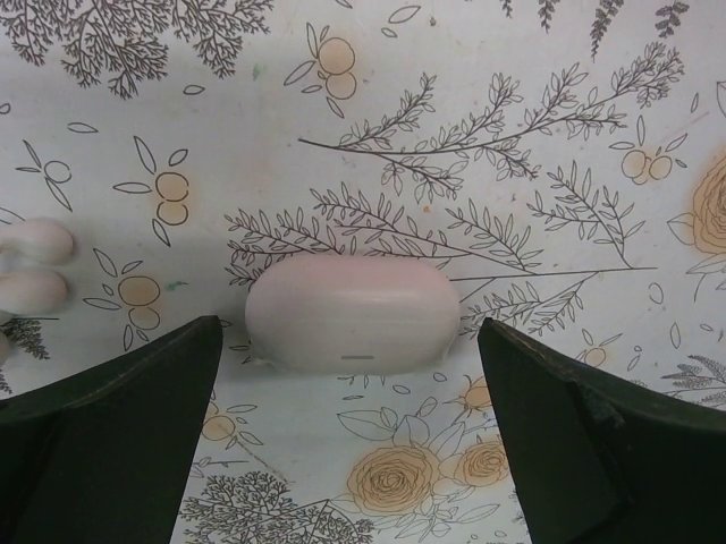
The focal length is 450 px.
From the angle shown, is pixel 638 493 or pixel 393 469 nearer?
pixel 638 493

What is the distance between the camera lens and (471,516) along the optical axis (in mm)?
206

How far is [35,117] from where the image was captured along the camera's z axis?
0.121 meters

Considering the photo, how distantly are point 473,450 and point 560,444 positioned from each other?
104 millimetres

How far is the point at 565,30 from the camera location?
13.0cm

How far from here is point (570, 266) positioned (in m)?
0.161

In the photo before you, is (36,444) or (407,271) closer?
(36,444)

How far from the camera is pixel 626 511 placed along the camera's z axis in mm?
72

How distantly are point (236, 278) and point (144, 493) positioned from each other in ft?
0.223

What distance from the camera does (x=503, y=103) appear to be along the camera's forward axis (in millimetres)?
136

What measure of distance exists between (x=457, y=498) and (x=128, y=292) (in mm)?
163

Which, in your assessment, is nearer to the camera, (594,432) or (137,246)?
(594,432)

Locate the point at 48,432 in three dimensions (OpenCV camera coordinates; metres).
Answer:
(-0.047, 0.024, 0.067)

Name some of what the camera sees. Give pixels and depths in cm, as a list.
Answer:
- closed white oval charging case (352,312): 13.0 cm

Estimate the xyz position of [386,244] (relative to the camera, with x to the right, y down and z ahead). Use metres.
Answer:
(0.011, -0.011, 0.148)

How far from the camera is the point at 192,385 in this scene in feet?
0.416

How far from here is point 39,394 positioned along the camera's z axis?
0.274ft

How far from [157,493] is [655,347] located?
18.8cm
